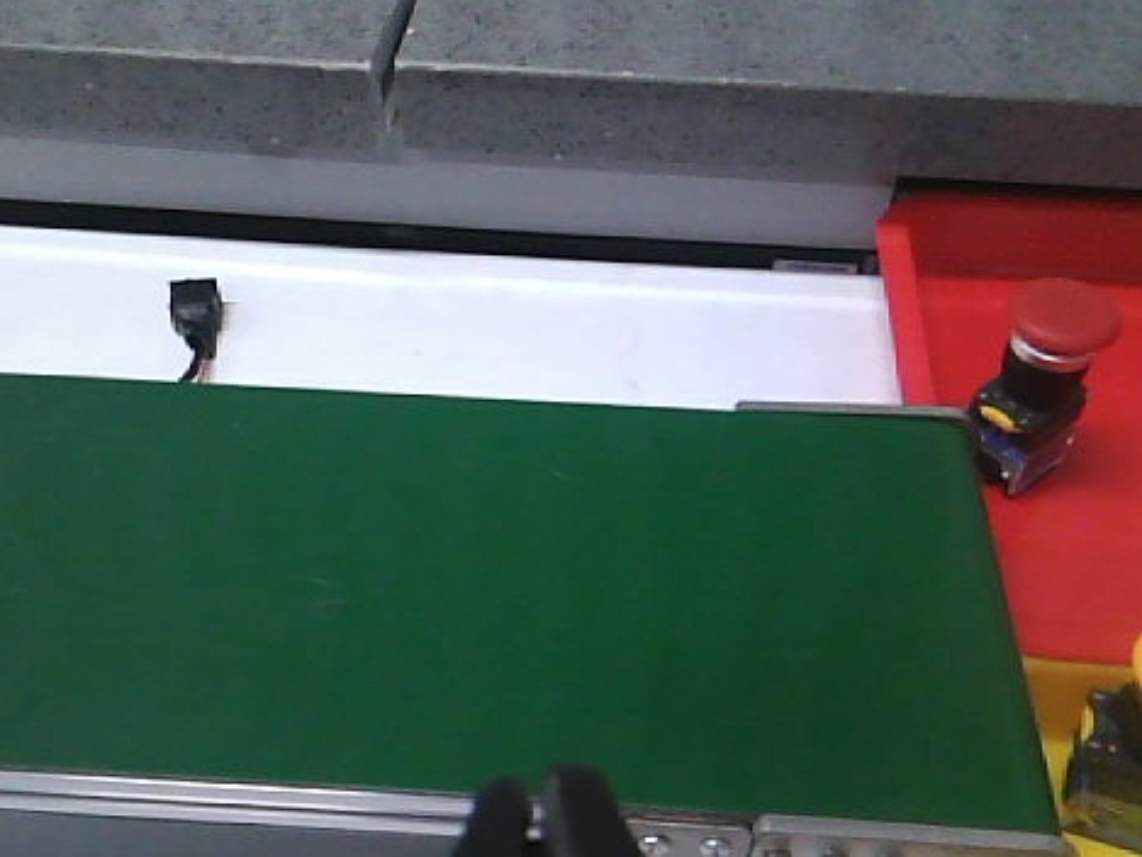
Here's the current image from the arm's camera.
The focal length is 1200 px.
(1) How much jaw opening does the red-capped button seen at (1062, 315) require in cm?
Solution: Around 4 cm.
